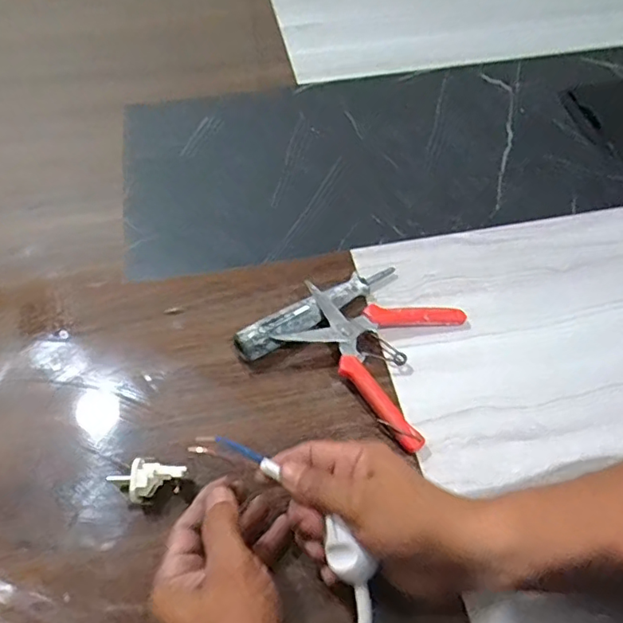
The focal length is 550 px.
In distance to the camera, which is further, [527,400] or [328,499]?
[527,400]

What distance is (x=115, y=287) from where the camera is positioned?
53.8 cm

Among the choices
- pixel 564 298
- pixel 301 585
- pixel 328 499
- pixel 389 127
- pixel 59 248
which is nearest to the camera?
pixel 328 499

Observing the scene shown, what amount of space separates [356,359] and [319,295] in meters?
0.074

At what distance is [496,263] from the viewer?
0.544 m

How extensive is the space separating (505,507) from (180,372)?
0.929 feet

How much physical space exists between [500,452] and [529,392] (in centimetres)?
6.3

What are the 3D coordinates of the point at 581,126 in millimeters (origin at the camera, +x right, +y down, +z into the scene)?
(325, -222, 661)

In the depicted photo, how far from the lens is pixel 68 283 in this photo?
547 mm

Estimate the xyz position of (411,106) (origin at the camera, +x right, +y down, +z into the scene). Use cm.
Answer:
(12.6, -25.8, 69.4)

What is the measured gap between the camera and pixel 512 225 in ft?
1.887

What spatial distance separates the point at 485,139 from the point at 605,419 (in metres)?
0.368

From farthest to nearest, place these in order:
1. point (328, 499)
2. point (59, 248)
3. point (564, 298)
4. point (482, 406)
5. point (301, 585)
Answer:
point (59, 248) → point (564, 298) → point (482, 406) → point (301, 585) → point (328, 499)

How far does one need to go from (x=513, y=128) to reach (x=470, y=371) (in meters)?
0.349

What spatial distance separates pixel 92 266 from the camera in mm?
556

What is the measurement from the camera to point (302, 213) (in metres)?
0.602

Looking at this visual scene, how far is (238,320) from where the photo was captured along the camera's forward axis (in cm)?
51.5

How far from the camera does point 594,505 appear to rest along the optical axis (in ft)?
1.121

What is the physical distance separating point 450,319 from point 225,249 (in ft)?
0.788

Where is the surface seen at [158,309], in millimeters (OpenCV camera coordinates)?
(-144, -2, 520)

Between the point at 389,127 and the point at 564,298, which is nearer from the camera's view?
the point at 564,298

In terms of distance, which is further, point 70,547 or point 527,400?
point 527,400

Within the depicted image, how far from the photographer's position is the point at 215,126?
0.685m
